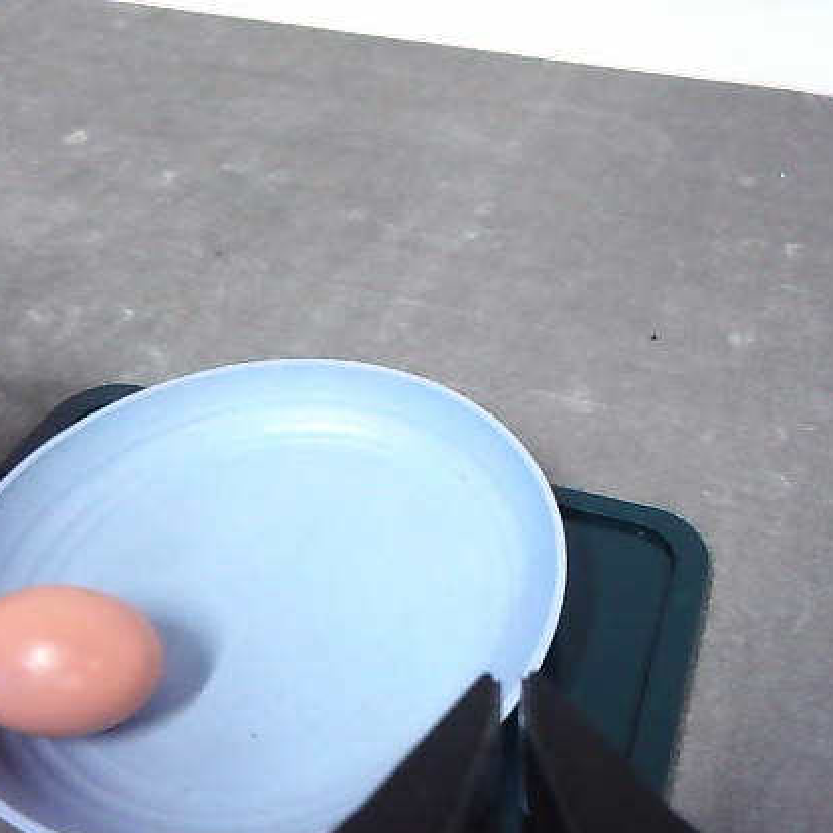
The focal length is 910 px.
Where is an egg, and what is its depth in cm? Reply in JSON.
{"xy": [57, 660], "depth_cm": 25.0}
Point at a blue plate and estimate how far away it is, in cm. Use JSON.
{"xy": [331, 533], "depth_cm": 32.7}
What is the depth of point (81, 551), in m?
0.318
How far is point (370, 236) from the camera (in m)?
0.482
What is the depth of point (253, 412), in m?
0.356
